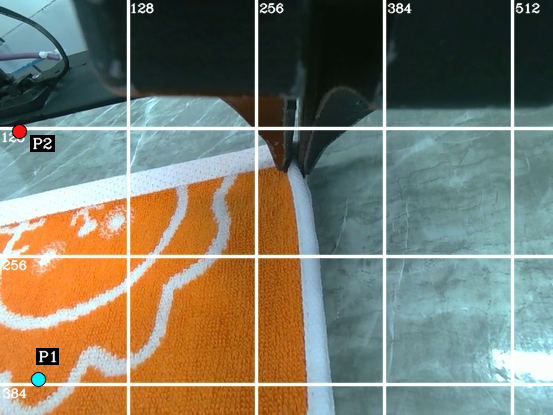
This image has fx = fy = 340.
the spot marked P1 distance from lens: 12.2 centimeters
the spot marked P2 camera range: 31.1 centimeters
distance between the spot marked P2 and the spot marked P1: 27.7 centimeters
